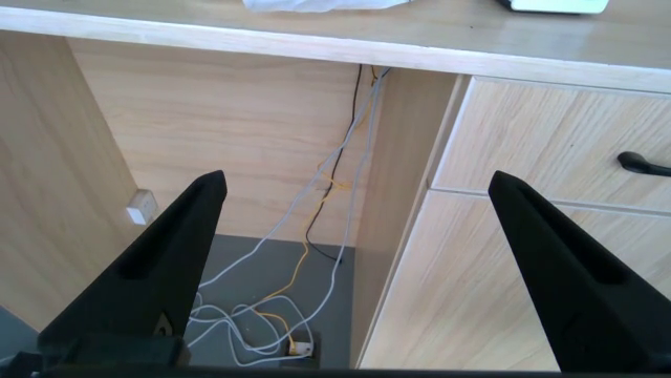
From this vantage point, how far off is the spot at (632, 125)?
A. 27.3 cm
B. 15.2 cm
A
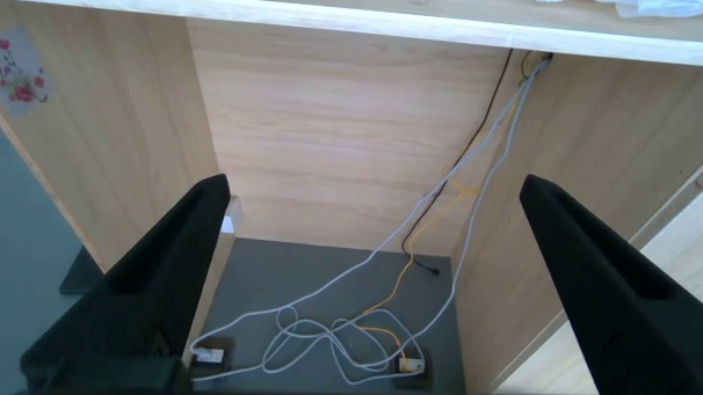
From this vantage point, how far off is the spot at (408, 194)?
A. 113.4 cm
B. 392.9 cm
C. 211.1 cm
A
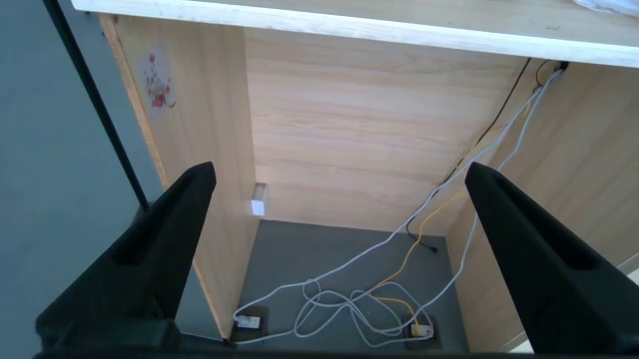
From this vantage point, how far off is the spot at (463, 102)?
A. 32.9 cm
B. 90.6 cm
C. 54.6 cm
B
